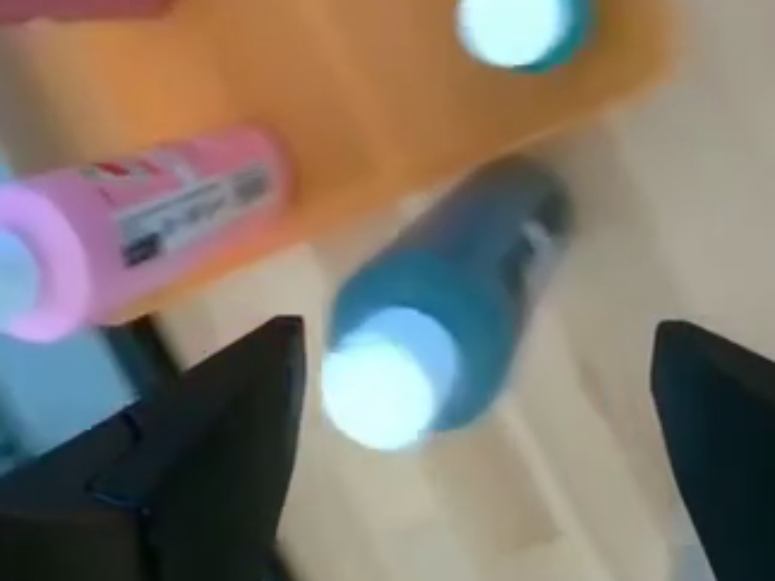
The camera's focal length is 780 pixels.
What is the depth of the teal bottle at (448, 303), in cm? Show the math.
Real size ≈ 4.4 cm
Opposite edges: (394, 243), (509, 371)
Size in pixels = sqrt((509 - 394)^2 + (371 - 243)^2) = 172 px
Depth = focal length * real size / size in pixels = 780 * 4.4 / 172 = 20.0 cm
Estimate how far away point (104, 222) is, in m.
0.23
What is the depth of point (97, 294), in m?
0.23
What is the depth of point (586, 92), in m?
0.30
